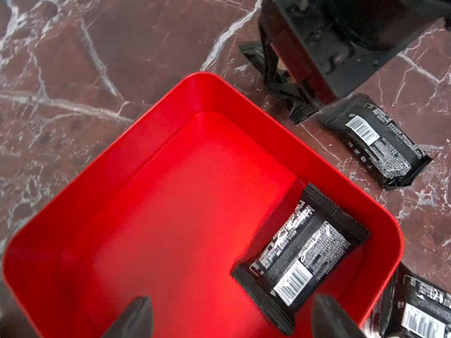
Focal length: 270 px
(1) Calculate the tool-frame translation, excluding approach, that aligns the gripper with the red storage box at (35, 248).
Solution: left: 13.4 centimeters, down: 4.9 centimeters
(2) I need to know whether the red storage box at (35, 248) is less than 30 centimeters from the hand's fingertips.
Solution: yes
